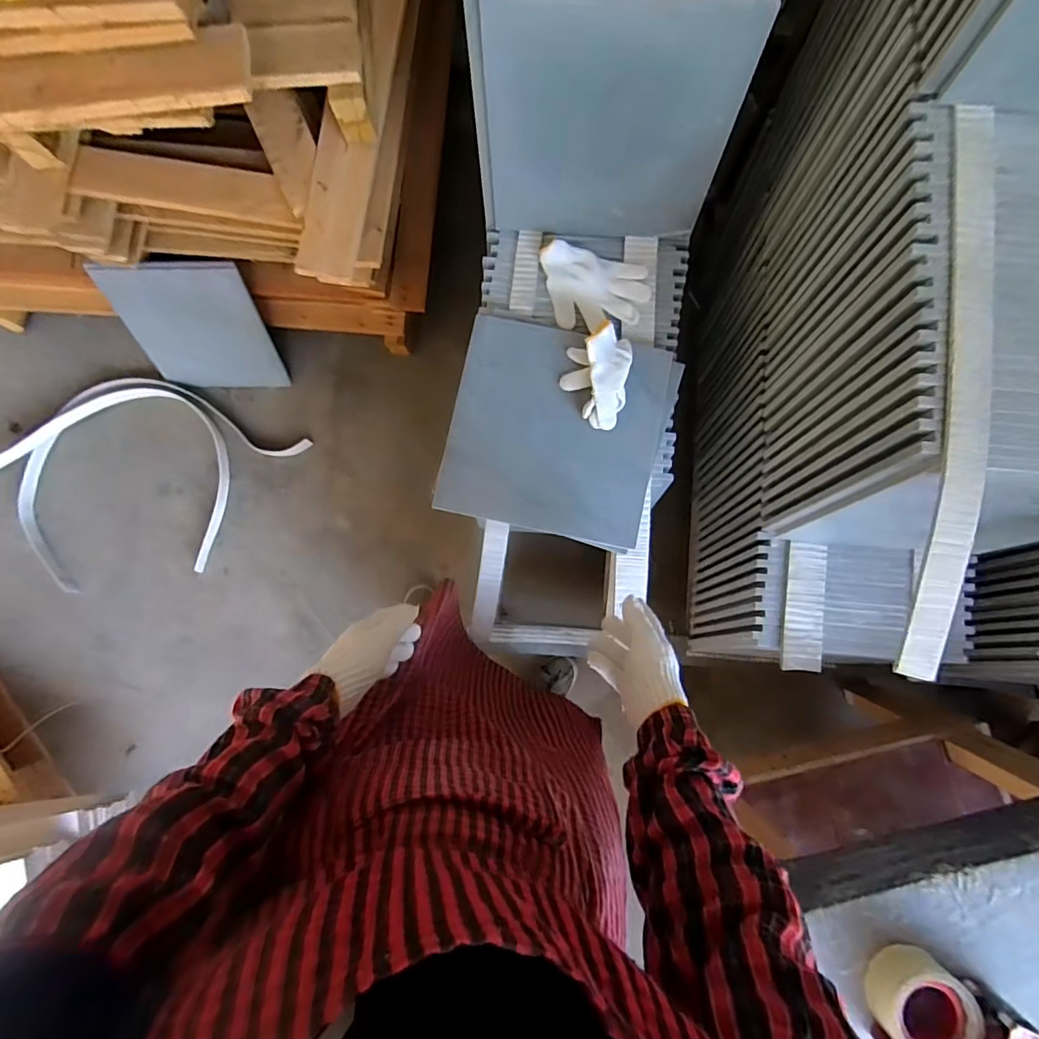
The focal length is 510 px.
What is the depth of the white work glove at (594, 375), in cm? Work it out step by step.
Opposite edges: (611, 321), (592, 428)
Real span: about 15.7 cm
Span in the image = sqrt((611 - 592)^2 + (428 - 321)^2) = 109 px
Depth = focal length * real span / span in the image = 510 * 15.7 / 109 = 73.5 cm
